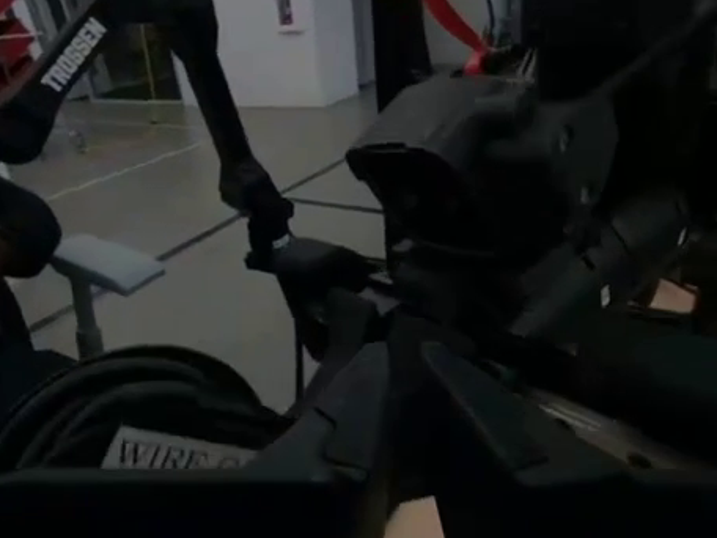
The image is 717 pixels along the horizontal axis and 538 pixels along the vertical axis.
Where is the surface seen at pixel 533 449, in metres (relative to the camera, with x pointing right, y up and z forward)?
(0.021, -0.022, 0.061)

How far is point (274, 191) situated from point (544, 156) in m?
0.654

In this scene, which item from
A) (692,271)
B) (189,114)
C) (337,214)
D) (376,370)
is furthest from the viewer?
(189,114)

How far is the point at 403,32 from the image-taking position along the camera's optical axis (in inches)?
21.06

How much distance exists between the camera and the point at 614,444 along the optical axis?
0.124 m

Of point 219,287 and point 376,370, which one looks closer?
point 376,370

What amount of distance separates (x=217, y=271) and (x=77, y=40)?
1.945 metres

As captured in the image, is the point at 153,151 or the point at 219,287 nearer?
the point at 219,287

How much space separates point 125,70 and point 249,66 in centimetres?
129.8

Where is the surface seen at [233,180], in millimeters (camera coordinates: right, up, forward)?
(-181, 128, 737)

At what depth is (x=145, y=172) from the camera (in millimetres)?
3773

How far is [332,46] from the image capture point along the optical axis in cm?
532.6

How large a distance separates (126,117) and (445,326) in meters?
5.818

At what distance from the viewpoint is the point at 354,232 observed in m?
2.784

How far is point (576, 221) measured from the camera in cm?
15.5

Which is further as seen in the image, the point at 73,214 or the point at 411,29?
the point at 73,214

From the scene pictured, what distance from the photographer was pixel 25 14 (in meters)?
3.938

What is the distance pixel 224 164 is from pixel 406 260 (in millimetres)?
615

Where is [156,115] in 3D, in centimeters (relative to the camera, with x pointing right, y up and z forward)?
(-205.9, 156.0, 518.2)

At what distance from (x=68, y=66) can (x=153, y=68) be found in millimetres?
5510

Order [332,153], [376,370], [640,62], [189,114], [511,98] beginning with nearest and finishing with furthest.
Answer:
[376,370]
[511,98]
[640,62]
[332,153]
[189,114]

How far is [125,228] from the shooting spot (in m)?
2.857

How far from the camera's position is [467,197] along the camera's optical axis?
0.146 meters
